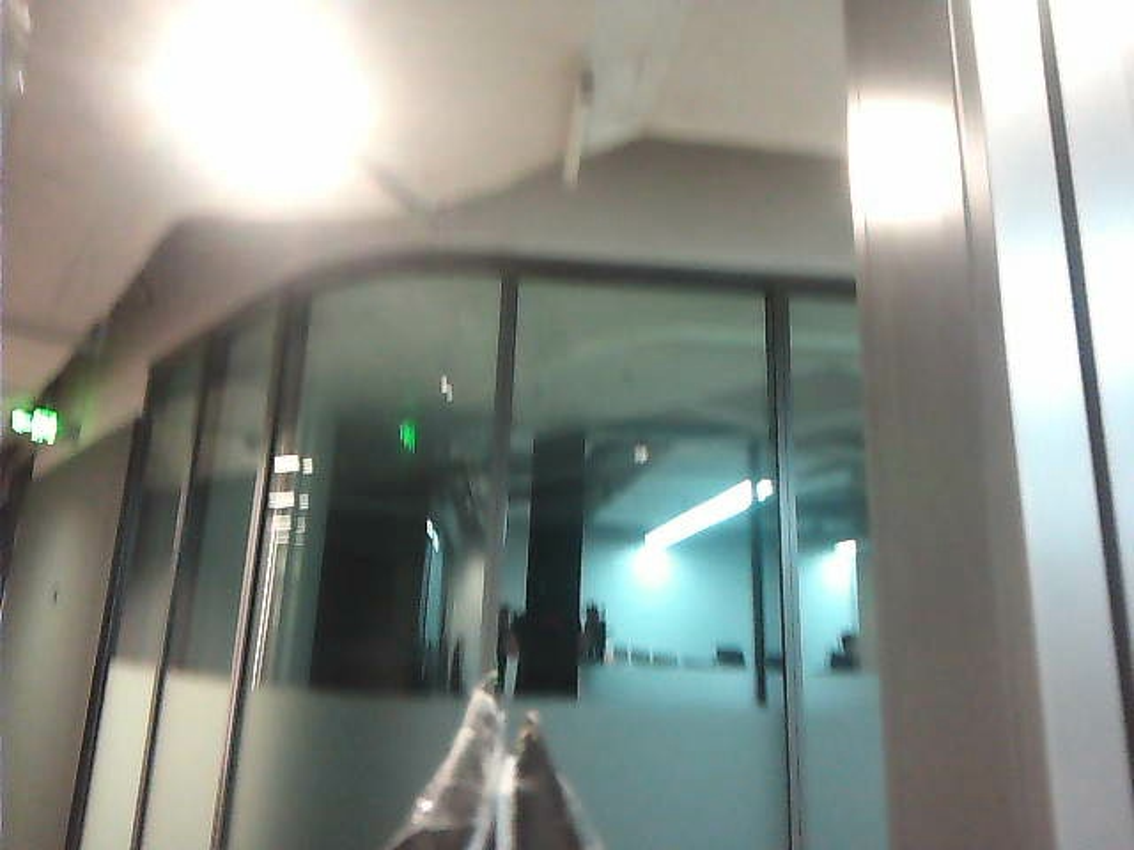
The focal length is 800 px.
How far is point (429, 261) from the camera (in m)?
2.793
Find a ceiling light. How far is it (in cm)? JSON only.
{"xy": [730, 503], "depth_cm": 281.1}
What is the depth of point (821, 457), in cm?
285.1
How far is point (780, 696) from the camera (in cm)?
261.5
